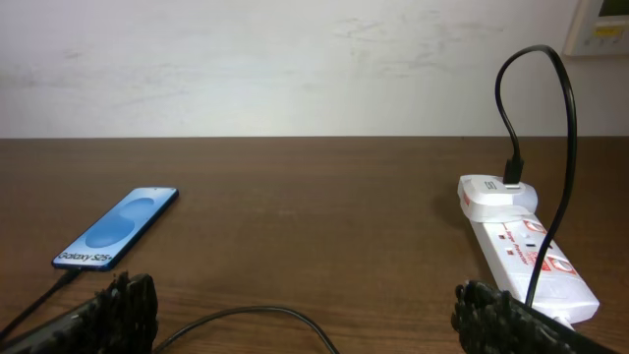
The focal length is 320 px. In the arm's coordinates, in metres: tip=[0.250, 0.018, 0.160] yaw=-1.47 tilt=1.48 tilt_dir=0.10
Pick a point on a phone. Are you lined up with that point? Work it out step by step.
Phone: at (96, 250)
Going straight down, the gripper lands: below the image
Offset right in the image ≈ -0.258 m
Offset up in the image ≈ 0.208 m
Image right, in the arm's axes = (cos(yaw), sin(yaw)) = (cos(-1.47), sin(-1.47)) = (0.101, -0.995)
Image up, in the arm's axes = (-sin(yaw), cos(yaw)) = (0.995, 0.101)
Move = offset right * image right + offset up * image up = -0.258 * (0.101, -0.995) + 0.208 * (0.995, 0.101) = (0.181, 0.278) m
Goal = tip + move = (0.250, 0.018) + (0.181, 0.278) = (0.431, 0.296) m
Distance to move = sqrt(0.181^2 + 0.278^2) = 0.332 m
Lined up (within 0.02 m)? 0.332 >= 0.02, so no
